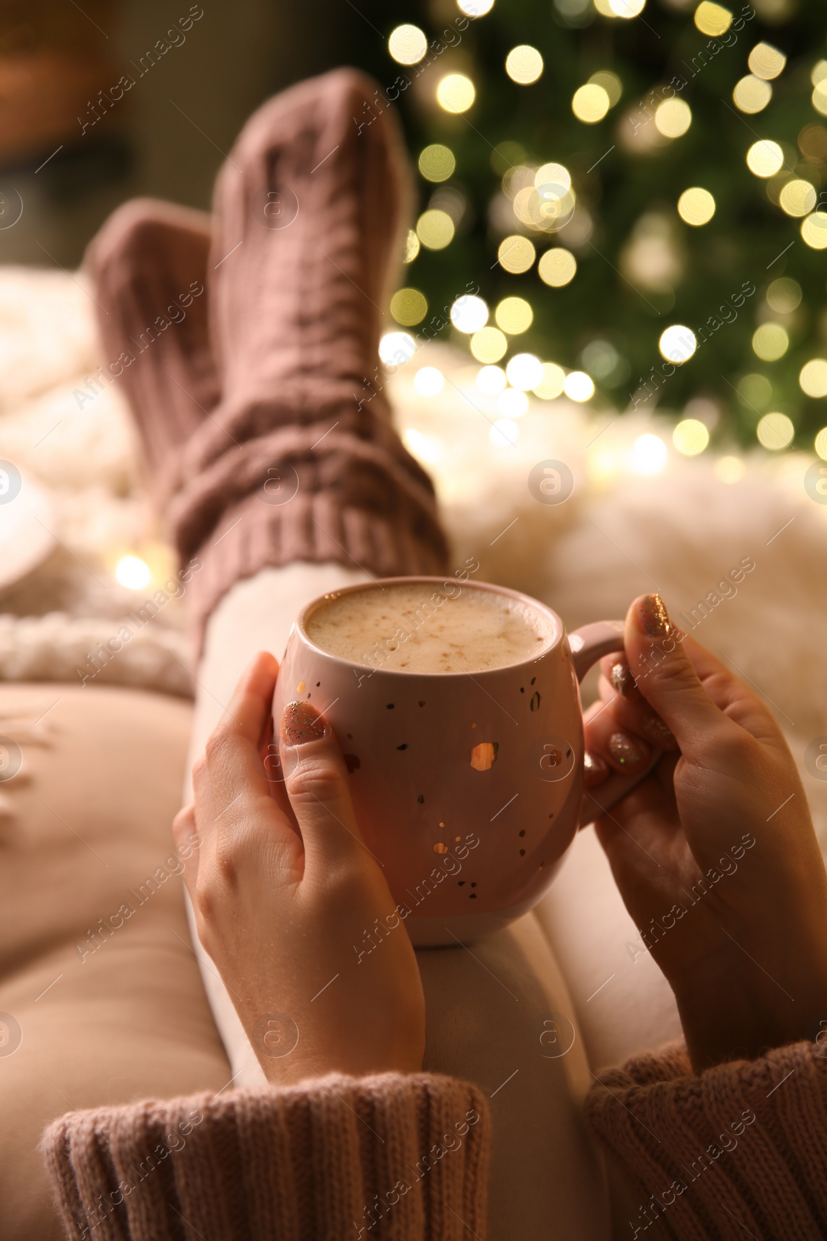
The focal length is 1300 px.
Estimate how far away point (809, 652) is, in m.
0.68
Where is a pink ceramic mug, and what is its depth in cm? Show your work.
Position in the image: (459, 766)
Edges: (384, 580), (516, 917)
Size in the image = √((516 − 384)² + (917 − 580)²) = 362 px
Real size ≈ 10.5 cm
Distance from the camera = focal length × real size ÷ size in the image = 1300 × 10.5 ÷ 362 = 37.7 cm
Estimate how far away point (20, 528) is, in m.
0.66
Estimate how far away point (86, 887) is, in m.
0.46
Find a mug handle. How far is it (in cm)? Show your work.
Position in the image: (584, 658)
Edges: (597, 621), (609, 810)
Size in the image = √((609 − 597)² + (810 − 621)²) = 189 px
Real size ≈ 6.2 cm
Distance from the camera = focal length × real size ÷ size in the image = 1300 × 6.2 ÷ 189 = 42.6 cm
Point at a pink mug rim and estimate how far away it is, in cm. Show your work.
Position in the image: (430, 578)
Edges: (294, 623), (564, 628)
Size in the image = √((564 − 294)² + (628 − 623)²) = 270 px
Real size ≈ 8.4 cm
Distance from the camera = focal length × real size ÷ size in the image = 1300 × 8.4 ÷ 270 = 40.4 cm
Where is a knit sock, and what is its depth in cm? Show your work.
Position in the image: (304, 352)
Edges: (296, 557), (322, 77)
Size in the image = √((322 − 296)² + (557 − 77)²) = 481 px
Real size ≈ 27.3 cm
Distance from the camera = focal length × real size ÷ size in the image = 1300 × 27.3 ÷ 481 = 73.8 cm
